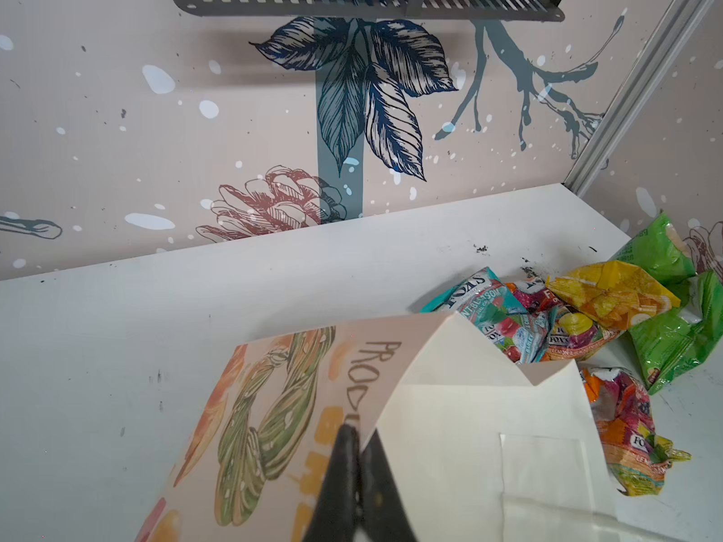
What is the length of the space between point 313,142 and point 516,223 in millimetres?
438

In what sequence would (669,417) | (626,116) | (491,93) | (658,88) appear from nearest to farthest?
(669,417) → (491,93) → (658,88) → (626,116)

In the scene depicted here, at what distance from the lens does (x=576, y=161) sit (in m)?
0.751

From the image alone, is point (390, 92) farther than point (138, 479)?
Yes

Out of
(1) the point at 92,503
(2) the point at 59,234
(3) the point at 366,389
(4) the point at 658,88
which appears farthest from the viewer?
(4) the point at 658,88

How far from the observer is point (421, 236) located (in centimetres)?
58.9

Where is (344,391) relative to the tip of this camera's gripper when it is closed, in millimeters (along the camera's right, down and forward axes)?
(-4, -10, 13)

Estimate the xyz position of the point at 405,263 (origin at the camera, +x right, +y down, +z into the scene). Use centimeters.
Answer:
(7.6, -1.4, 53.8)

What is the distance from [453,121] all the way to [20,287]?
740mm

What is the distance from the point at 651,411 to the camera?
407 mm

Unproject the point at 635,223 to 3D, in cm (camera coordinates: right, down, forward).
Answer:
(60.7, -9.9, 68.8)

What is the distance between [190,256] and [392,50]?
1.446ft

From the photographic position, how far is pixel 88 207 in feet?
1.428

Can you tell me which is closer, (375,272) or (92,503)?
(92,503)

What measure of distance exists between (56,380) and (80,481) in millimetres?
128

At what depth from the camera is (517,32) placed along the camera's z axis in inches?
19.39

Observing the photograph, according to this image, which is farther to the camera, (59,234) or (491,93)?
(491,93)

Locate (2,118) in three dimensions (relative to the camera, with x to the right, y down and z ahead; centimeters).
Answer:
(-41.6, -16.5, 34.1)

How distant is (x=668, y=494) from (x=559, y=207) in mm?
514

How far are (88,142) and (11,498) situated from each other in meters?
0.374

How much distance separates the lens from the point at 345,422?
0.318ft

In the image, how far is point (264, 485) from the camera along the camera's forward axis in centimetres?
10.7

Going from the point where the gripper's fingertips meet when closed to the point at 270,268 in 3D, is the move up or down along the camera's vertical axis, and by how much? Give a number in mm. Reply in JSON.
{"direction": "up", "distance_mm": 53}

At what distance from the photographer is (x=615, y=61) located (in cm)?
58.9

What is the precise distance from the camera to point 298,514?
92 millimetres

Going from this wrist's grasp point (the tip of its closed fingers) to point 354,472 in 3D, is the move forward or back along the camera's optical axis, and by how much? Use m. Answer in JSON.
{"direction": "back", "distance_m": 0.020}

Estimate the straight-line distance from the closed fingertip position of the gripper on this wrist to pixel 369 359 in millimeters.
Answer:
27
